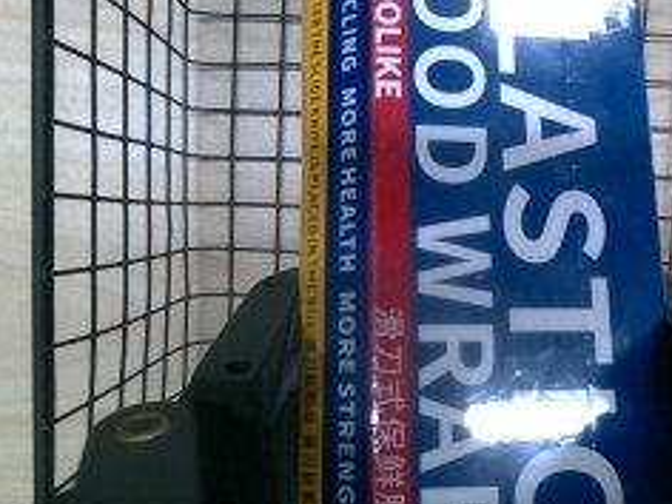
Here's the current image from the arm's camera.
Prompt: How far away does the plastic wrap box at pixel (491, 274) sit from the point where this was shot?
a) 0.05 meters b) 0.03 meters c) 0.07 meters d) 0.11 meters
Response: c

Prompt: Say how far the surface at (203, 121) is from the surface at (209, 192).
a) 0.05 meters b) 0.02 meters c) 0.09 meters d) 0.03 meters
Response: b

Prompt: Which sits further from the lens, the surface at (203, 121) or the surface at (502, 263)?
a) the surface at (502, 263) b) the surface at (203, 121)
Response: b

